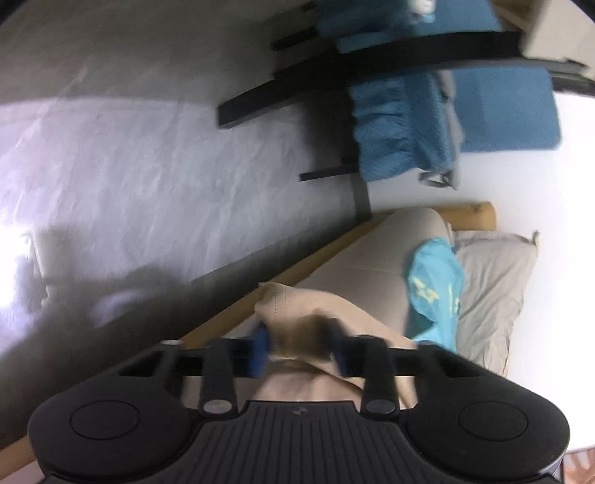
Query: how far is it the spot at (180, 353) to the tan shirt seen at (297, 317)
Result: 7.0 centimetres.
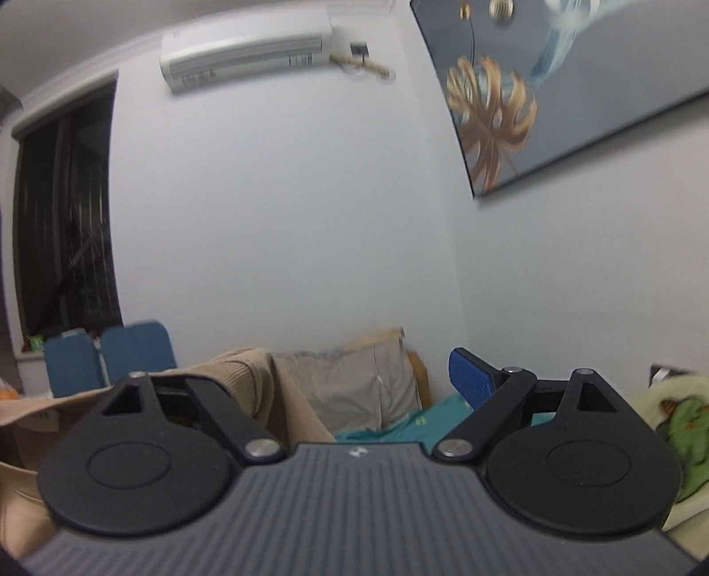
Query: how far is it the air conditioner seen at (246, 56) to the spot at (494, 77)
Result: 107.8 centimetres.
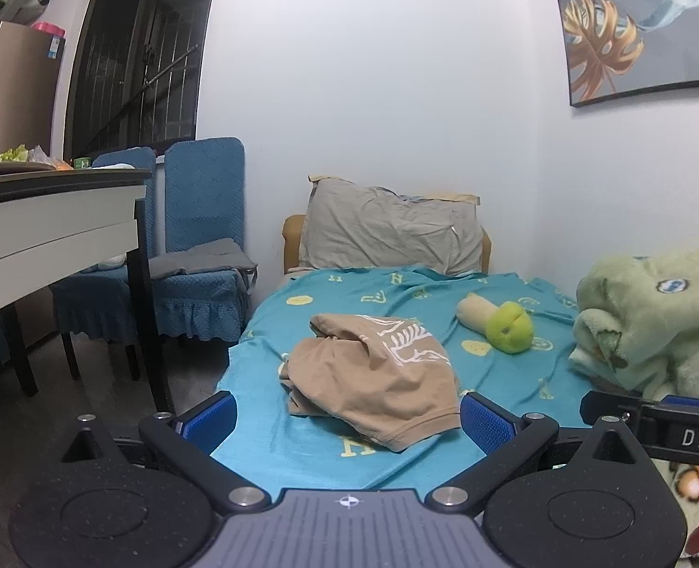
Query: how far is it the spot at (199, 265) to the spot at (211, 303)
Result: 13.9 centimetres.
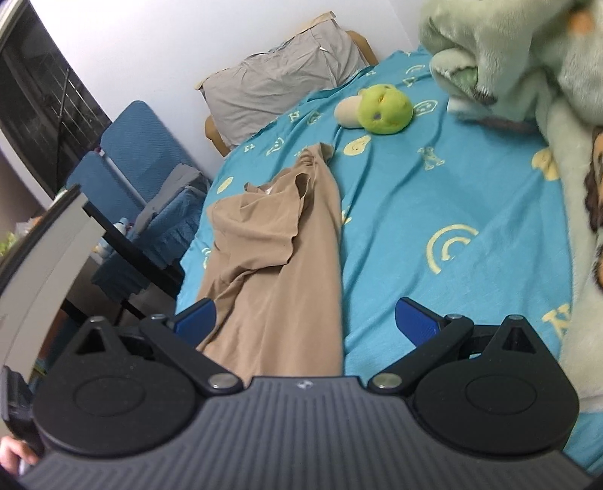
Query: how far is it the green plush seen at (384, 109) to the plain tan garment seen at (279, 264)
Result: 37.6 centimetres.
